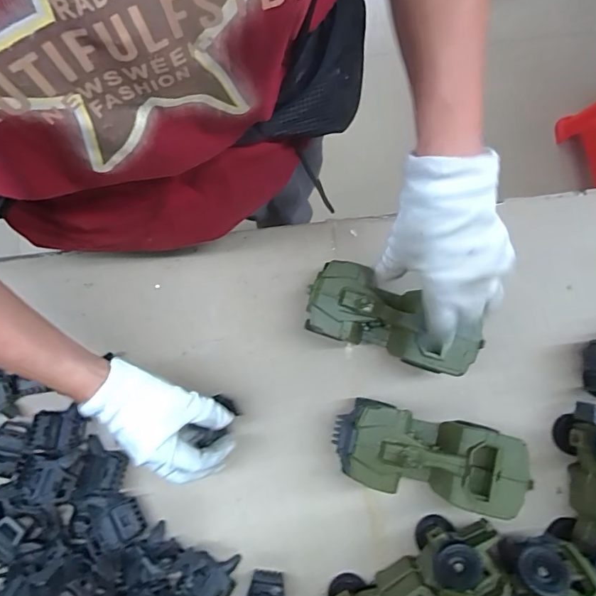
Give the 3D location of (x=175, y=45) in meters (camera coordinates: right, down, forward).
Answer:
(-0.054, -0.112, 0.190)

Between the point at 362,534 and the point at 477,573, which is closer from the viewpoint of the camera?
the point at 477,573

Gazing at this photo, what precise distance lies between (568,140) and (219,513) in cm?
134.0

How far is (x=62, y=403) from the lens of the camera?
0.478 metres

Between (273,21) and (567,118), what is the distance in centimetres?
138.2

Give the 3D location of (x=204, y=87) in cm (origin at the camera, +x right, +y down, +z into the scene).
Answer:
(-5.0, -11.2, 22.7)

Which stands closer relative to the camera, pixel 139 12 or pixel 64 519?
pixel 139 12

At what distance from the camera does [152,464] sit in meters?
0.386

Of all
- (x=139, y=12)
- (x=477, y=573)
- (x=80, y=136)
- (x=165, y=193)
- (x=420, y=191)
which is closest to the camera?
(x=139, y=12)

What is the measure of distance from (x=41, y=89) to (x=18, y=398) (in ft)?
1.359

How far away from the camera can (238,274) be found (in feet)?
1.665

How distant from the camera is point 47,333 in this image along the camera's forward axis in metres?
0.356

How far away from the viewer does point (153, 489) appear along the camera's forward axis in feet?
1.554

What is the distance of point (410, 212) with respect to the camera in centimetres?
32.4

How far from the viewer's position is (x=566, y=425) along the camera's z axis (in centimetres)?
47.3

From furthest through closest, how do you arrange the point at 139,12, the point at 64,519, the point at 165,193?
the point at 64,519, the point at 165,193, the point at 139,12

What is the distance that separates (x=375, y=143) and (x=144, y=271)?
1.123 ft

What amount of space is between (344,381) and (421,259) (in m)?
0.202

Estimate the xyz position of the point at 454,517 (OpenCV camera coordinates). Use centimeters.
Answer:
(17.1, 24.0, 46.5)

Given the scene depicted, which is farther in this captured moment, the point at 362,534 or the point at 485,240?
the point at 362,534

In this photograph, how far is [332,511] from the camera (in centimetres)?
46.5

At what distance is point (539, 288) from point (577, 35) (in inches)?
57.88

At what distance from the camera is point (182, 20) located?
181mm
